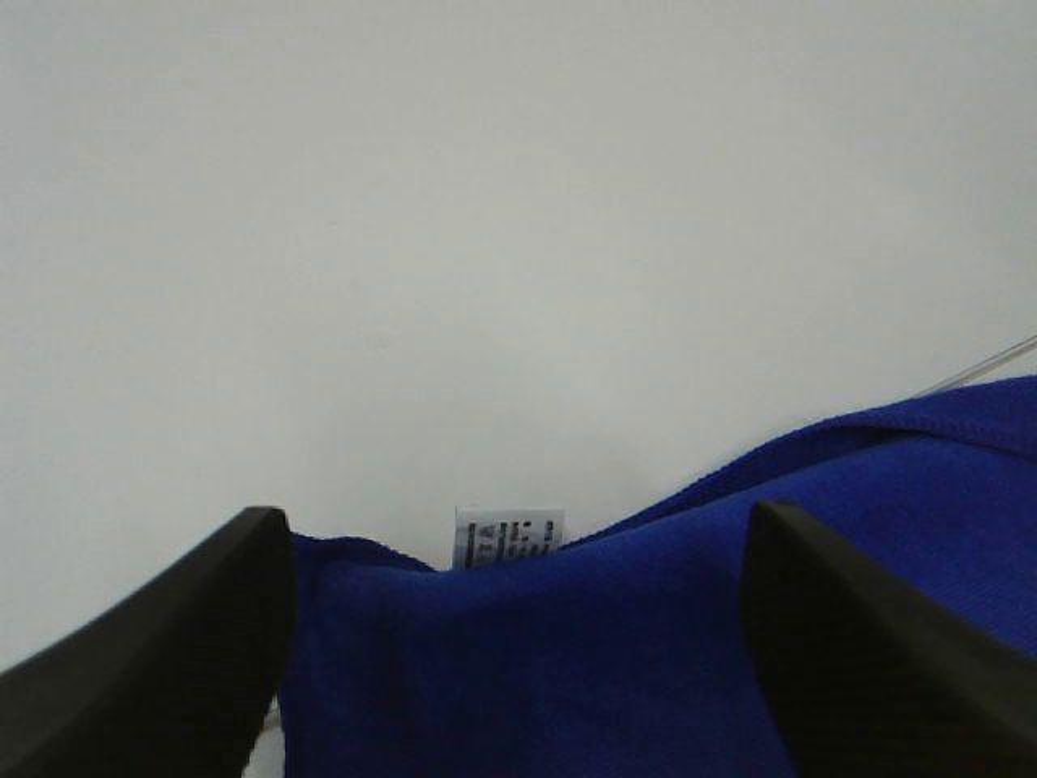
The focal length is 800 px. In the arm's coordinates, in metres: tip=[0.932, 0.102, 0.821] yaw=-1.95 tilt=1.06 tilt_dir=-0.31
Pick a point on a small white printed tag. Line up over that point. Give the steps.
Small white printed tag: at (507, 537)
Where the gripper would land: (549, 727)
Offset right in the image ≈ -0.009 m
Offset up in the image ≈ 0.047 m
Image right, in the arm's axes = (cos(yaw), sin(yaw)) = (cos(-1.95), sin(-1.95)) = (-0.370, -0.929)
Image up, in the arm's axes = (-sin(yaw), cos(yaw)) = (0.929, -0.370)
Move = offset right × image right + offset up × image up = -0.009 × (-0.370, -0.929) + 0.047 × (0.929, -0.370) = (0.047, -0.009) m
Goal = tip + move = (0.932, 0.102) + (0.047, -0.009) = (0.979, 0.093) m
Distance to move = √(0.047² + (-0.009)²) = 0.048 m
Lined up to begin with (within 0.02 m)? 0.048 ≥ 0.02, so no
